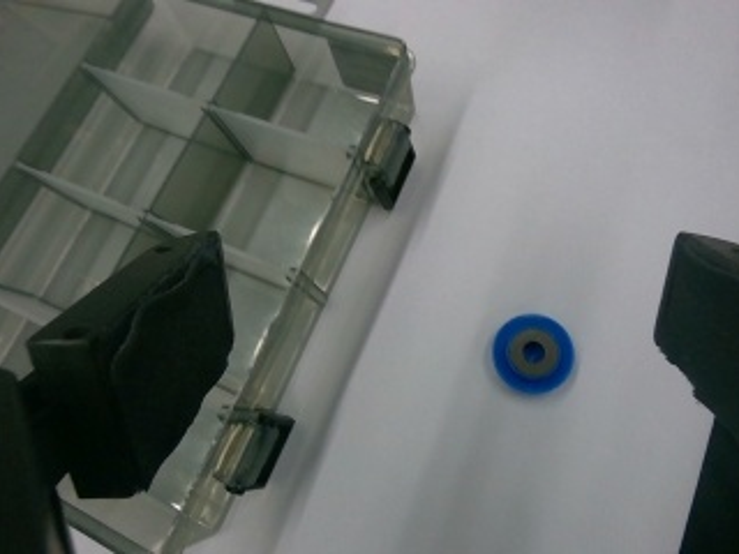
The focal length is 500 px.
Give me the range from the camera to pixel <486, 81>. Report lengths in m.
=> 0.224 m
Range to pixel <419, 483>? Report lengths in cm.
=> 18.2 cm
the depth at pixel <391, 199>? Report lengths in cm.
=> 20.4 cm
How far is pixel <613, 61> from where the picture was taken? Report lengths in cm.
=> 21.4 cm
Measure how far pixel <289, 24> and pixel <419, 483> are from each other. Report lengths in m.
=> 0.188 m
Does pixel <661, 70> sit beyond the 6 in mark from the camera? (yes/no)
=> yes
